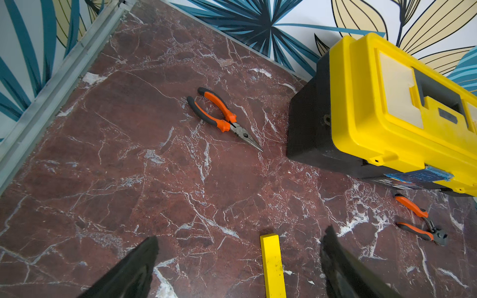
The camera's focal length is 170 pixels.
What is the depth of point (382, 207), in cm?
41.2
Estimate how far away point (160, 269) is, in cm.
23.6
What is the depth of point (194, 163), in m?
0.289
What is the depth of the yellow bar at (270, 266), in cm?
28.6
